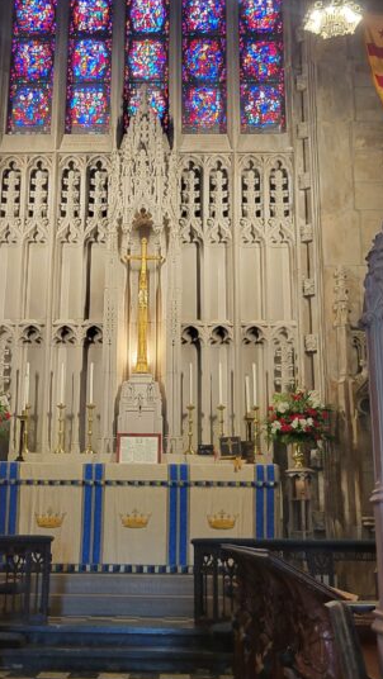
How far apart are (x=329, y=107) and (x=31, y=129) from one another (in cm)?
453

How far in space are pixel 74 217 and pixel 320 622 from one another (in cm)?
1126

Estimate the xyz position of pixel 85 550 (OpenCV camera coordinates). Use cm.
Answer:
(-114, 225, 1054)

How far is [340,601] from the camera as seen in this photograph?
275cm

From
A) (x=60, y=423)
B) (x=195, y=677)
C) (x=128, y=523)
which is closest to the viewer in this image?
(x=195, y=677)

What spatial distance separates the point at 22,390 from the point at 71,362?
2.58ft

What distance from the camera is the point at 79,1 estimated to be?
48.8 ft

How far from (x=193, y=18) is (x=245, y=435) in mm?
6607

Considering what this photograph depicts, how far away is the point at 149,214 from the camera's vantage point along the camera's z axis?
43.5 ft

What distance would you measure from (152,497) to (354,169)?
574 centimetres

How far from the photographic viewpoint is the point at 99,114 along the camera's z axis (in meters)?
14.4

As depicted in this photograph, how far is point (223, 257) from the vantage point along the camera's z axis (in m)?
13.7

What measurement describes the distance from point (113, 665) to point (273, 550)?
1.54 meters

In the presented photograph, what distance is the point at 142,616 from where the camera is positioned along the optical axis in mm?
9859

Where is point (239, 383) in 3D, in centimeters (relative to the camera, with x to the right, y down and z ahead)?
(65, 59, 1337)

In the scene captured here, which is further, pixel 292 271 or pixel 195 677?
pixel 292 271

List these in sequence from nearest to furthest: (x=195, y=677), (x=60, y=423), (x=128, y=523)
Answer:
(x=195, y=677) → (x=128, y=523) → (x=60, y=423)

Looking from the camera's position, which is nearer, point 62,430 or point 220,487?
point 220,487

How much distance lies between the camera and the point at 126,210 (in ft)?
43.5

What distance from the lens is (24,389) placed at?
13.2 meters

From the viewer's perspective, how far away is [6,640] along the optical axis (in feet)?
26.5

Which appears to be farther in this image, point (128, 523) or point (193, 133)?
point (193, 133)

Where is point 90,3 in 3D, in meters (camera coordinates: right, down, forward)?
(-1.62, -5.42, 14.86)
